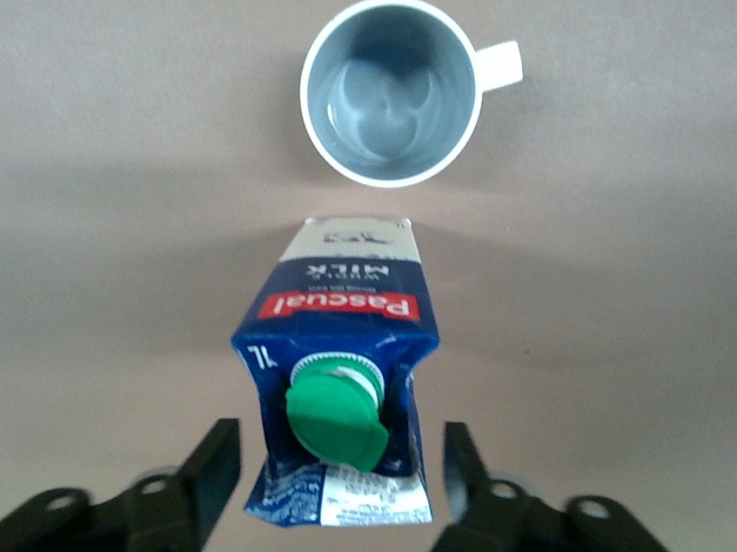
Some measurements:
For this image, determine the depth of the milk at (343, 361).
A) 146 mm B) 75 mm C) 38 mm
A) 146 mm
For this image, determine the depth of the green cap at (336, 417).
A) 72 mm B) 142 mm
B) 142 mm
For this image, determine the depth of the cup at (390, 91).
A) 415 mm B) 296 mm
B) 296 mm
For this image, determine the depth of point (370, 194).
A) 1143 mm B) 603 mm C) 2167 mm D) 318 mm
D) 318 mm
For this image, determine the depth of point (477, 368).
A) 360 mm B) 156 mm C) 237 mm
A) 360 mm
For this image, determine the depth of point (521, 58).
A) 289 mm B) 139 mm
A) 289 mm
